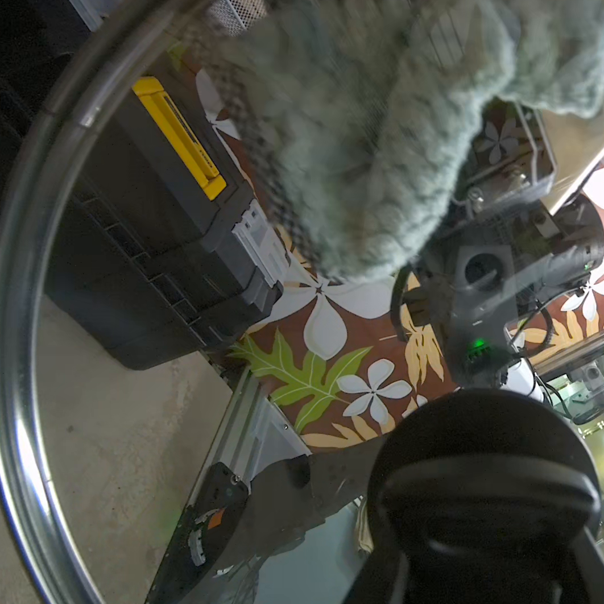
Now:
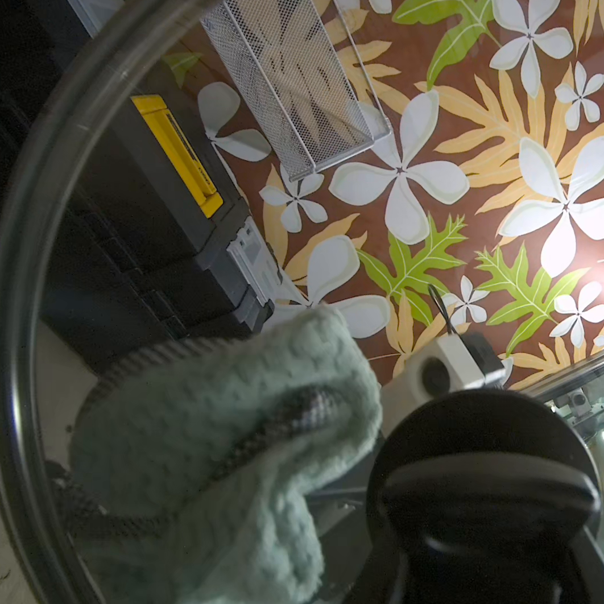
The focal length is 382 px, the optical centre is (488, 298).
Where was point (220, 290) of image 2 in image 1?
[227, 272]
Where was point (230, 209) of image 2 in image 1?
[233, 191]
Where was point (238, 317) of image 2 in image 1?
[246, 298]
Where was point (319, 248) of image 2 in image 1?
hidden
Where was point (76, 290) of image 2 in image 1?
[89, 277]
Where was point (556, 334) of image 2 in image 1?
[568, 308]
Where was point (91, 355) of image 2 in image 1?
[108, 340]
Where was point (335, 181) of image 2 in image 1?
hidden
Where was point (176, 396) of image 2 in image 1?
moved
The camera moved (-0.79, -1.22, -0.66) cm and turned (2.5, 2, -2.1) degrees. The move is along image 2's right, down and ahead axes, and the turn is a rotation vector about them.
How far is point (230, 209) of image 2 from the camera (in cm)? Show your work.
In image 1: (233, 191)
Lens distortion: small, but non-square pixels can throw off triangulation
Depth by eye ≈ 49.9 cm
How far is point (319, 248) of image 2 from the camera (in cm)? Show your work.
In image 1: hidden, so can't triangulate
Depth by eye ≈ 64.0 cm
